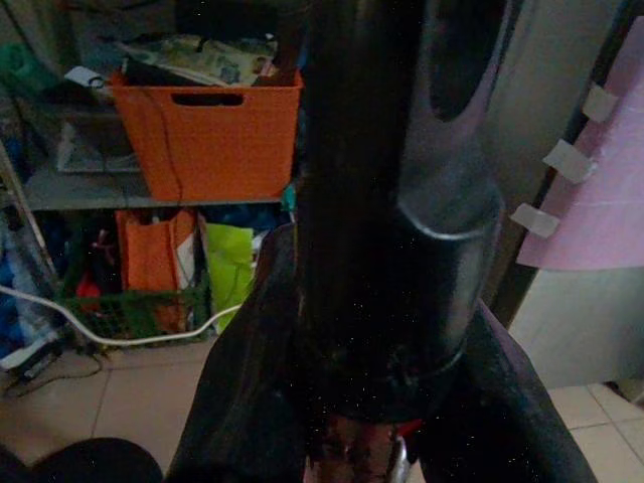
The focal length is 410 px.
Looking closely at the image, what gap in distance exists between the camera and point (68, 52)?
827 millimetres

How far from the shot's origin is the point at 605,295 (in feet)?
2.411

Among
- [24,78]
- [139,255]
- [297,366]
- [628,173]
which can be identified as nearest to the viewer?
[297,366]

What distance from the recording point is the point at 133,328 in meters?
0.902

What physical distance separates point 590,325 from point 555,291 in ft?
0.604

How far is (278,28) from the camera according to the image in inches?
33.21

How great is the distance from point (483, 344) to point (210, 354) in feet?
0.140

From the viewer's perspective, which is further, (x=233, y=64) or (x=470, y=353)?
(x=233, y=64)

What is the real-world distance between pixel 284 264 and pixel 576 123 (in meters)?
0.592

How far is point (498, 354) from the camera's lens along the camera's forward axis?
62 mm

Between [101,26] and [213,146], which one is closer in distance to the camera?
[213,146]

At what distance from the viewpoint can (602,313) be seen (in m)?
0.778

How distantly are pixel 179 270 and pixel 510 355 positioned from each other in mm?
842

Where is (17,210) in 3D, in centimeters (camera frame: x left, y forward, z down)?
(54.9, 73.1, -5.0)

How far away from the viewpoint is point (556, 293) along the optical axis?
69.1 cm

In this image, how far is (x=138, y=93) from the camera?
59.7 cm

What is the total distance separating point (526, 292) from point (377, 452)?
690mm

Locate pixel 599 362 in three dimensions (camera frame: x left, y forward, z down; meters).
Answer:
(-0.598, 0.909, 0.272)

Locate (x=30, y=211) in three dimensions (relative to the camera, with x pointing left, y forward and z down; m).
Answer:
(0.533, 0.741, -0.049)

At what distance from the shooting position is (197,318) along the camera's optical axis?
0.924 meters

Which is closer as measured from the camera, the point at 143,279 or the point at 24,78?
the point at 24,78

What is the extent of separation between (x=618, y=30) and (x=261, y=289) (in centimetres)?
58.8

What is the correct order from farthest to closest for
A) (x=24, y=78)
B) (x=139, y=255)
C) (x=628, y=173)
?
(x=139, y=255) → (x=24, y=78) → (x=628, y=173)
